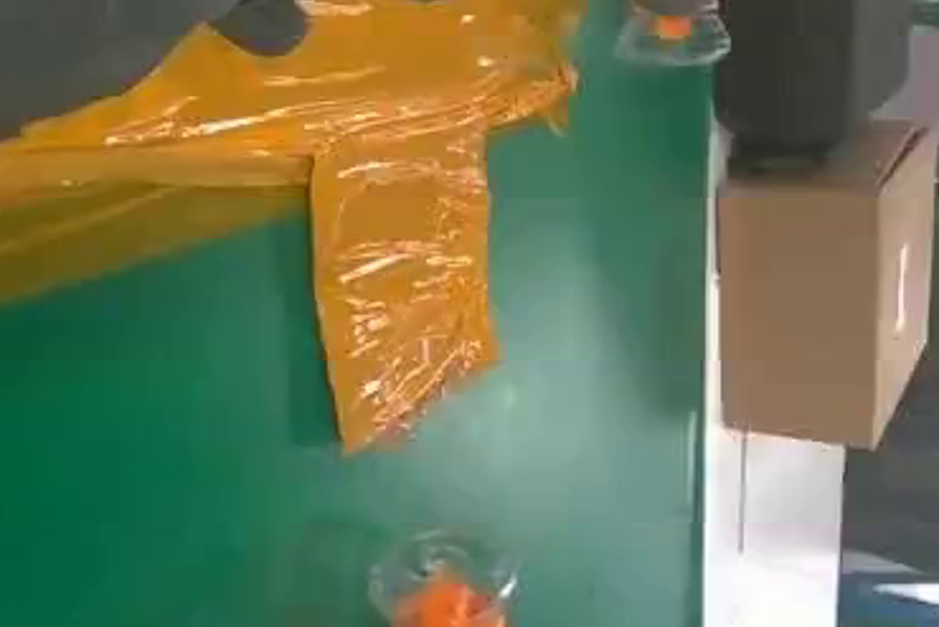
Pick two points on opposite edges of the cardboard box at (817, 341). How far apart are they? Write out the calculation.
Physical size ≈ 21.2 cm
Endpoints: (812, 440), (828, 161)
Size in the image = √((828 − 812)² + (440 − 161)²) = 279 px
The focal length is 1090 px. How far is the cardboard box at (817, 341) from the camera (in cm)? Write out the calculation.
Distance from the camera = focal length × physical size ÷ size in the image = 1090 × 21.2 ÷ 279 = 82.8 cm
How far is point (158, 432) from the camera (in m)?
0.349
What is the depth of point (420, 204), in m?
0.454
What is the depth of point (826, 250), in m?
0.783
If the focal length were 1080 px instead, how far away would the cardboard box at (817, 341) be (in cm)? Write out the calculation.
Distance from the camera = focal length × physical size ÷ size in the image = 1080 × 21.2 ÷ 279 = 82.1 cm
